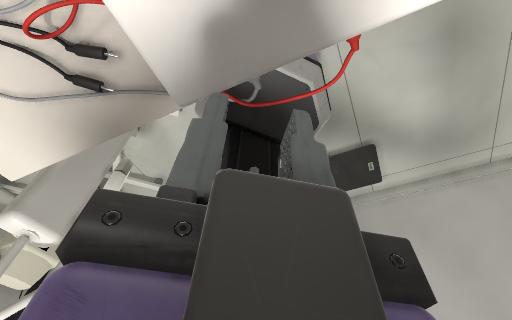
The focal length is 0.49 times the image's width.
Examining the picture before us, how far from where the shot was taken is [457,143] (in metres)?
1.313

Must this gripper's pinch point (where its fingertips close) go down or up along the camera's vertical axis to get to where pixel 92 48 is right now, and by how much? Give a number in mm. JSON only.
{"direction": "up", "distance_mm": 87}

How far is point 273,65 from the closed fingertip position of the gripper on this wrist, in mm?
38

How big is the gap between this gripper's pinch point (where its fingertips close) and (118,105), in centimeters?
22.9

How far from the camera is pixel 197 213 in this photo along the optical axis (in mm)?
72

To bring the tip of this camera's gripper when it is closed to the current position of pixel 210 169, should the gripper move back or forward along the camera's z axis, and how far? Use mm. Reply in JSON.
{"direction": "back", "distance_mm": 57}

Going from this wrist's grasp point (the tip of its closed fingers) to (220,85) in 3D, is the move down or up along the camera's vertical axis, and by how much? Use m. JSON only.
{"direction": "up", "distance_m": 0.026}

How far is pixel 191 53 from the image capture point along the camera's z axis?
0.159 m

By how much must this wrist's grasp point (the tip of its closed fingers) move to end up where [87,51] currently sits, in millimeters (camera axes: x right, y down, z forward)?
(-167, -84, 101)

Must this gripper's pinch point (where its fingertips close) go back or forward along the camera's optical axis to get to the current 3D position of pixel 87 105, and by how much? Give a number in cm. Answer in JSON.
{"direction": "forward", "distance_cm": 15.5}

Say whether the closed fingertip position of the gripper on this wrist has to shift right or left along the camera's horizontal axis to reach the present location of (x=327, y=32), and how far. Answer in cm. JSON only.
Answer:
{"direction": "right", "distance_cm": 4.1}

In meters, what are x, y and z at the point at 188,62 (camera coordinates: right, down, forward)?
(-0.042, -0.061, 0.162)

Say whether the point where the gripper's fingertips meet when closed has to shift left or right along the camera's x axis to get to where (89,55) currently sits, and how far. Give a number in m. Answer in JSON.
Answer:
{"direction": "left", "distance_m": 0.167}

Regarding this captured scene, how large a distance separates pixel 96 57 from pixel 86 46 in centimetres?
1.3

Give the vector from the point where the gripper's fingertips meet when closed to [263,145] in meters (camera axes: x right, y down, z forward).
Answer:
(0.028, -0.031, 0.814)

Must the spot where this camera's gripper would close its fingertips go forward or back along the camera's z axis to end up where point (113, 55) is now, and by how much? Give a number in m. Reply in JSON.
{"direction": "forward", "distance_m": 0.107}

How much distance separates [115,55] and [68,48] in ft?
0.147

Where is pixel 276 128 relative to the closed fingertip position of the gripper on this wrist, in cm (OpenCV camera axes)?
(7.8, -9.6, 83.0)

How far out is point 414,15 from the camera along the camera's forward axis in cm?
94.3
